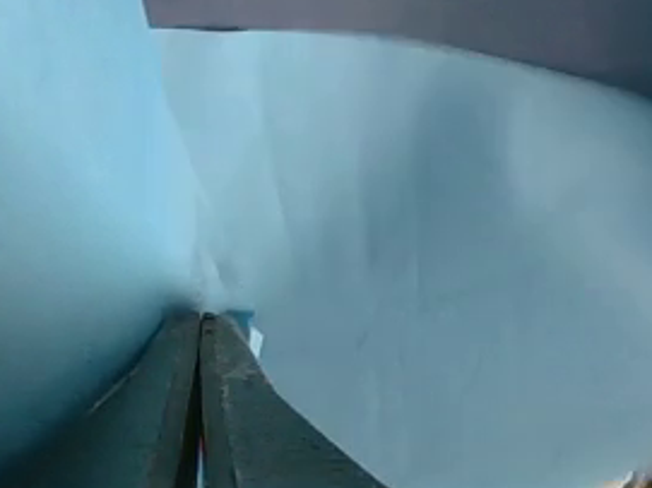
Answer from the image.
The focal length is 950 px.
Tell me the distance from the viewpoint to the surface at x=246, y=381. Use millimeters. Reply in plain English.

Measured from the camera, the surface at x=246, y=381 is 112 millimeters away.

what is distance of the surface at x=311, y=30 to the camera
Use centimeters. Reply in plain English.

From the viewpoint of this photo, the surface at x=311, y=30 is 15 centimeters away.

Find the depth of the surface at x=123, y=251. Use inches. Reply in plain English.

The surface at x=123, y=251 appears at a camera distance of 5 inches.

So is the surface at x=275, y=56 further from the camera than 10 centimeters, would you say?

Yes

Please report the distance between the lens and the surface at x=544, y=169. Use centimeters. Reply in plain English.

The surface at x=544, y=169 sits 19 centimeters from the camera.

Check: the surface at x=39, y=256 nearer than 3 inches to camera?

No

